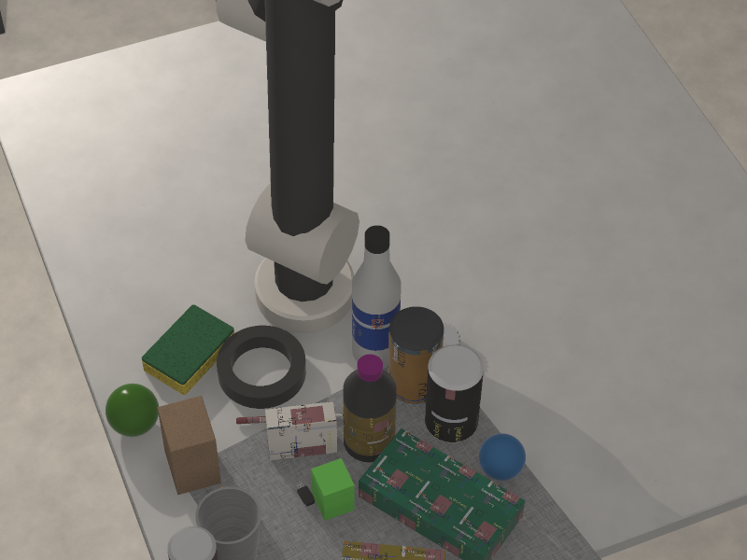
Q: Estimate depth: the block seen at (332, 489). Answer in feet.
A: around 6.3 ft
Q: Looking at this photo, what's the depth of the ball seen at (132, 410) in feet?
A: around 6.5 ft
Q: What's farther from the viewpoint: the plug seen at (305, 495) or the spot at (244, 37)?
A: the spot at (244, 37)
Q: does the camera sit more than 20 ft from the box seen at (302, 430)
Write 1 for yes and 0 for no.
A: 0
